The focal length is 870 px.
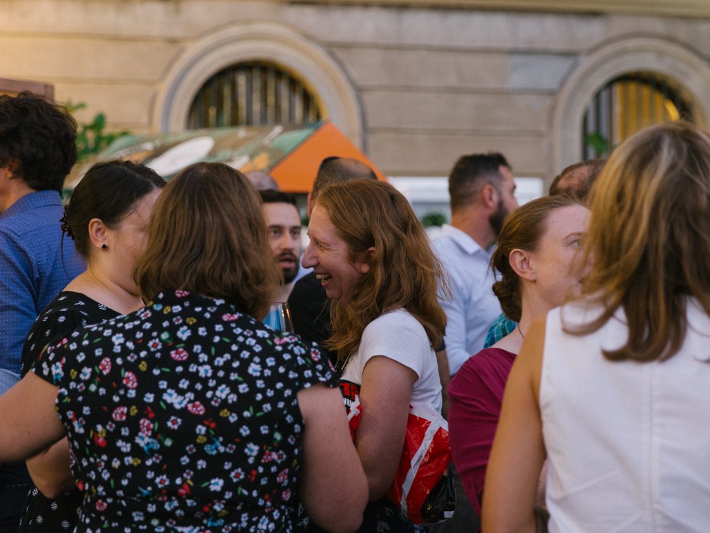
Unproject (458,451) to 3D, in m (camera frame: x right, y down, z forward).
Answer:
(0.27, 0.49, 2.31)

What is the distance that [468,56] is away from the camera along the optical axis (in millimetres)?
11318

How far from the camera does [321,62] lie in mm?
10916

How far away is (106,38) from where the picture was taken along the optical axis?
10477 mm

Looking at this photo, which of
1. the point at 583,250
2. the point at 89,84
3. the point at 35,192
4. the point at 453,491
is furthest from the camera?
the point at 89,84

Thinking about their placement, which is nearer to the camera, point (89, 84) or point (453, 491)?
point (453, 491)

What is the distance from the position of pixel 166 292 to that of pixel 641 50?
1115 cm

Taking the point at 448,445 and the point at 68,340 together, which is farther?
the point at 448,445

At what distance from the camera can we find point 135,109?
10.5 meters

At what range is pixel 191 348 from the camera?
191cm

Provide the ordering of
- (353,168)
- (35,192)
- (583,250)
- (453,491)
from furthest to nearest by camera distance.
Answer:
(353,168)
(35,192)
(453,491)
(583,250)

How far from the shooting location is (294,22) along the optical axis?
1090 centimetres

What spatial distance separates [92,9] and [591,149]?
22.4ft

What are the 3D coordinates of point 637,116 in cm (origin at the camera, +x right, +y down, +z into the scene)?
(392, -209, 1219)

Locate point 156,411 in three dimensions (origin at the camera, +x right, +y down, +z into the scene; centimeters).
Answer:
(-43, 31, 188)

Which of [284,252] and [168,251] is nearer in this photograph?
[168,251]

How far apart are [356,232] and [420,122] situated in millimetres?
8628

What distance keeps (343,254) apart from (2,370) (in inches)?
43.6

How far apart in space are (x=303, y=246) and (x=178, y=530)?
474 centimetres

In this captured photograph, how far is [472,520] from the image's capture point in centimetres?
361

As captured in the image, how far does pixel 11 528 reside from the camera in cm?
282

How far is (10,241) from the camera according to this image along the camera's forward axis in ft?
9.78

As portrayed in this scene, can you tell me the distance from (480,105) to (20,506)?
938cm
